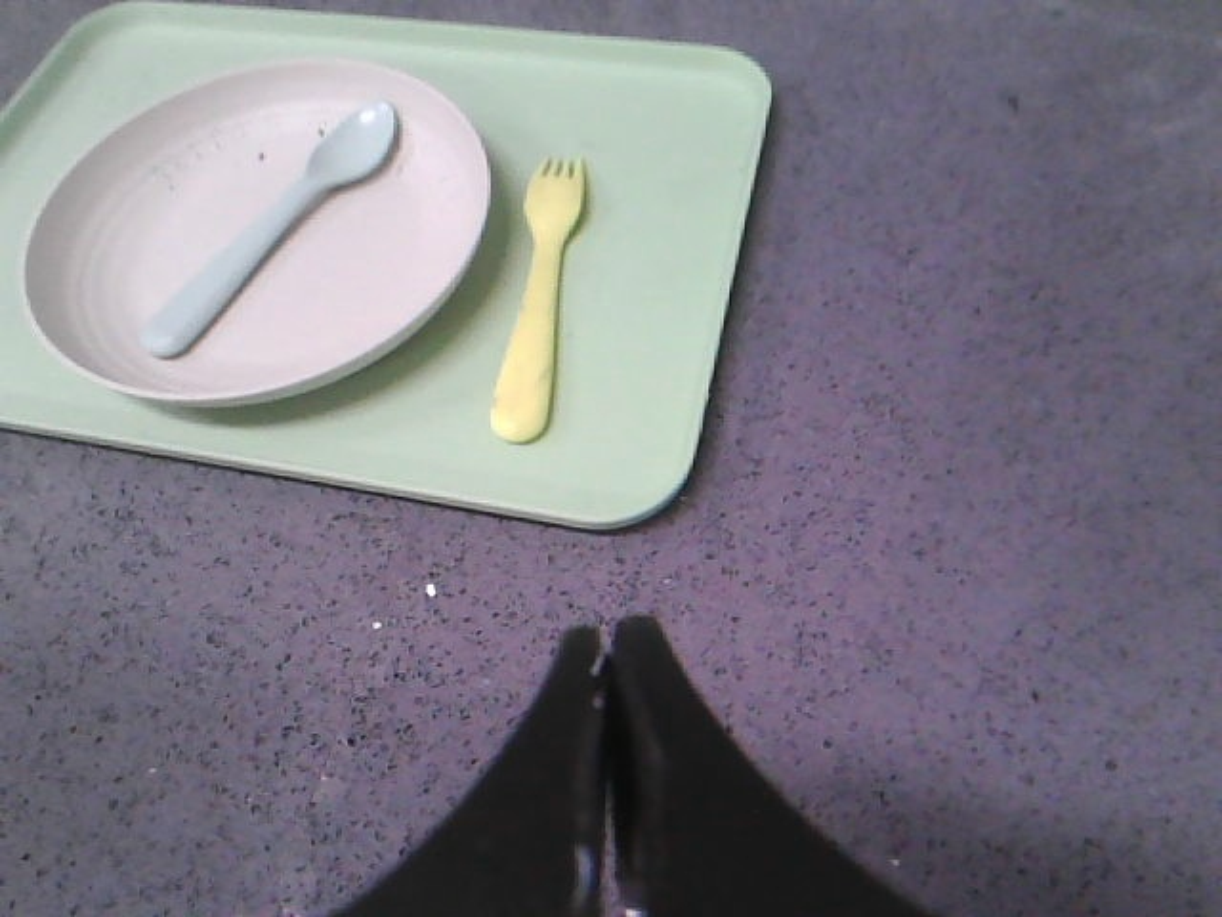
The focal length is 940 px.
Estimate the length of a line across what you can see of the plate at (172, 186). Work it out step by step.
Actual size ≈ 19.5 cm
Edges: (37, 331), (480, 141)
Size in pixels = sqrt((480 - 37)^2 + (331 - 141)^2) = 482 px
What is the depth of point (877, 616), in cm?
31.5
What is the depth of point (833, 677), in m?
0.306
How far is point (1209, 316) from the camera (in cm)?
37.5
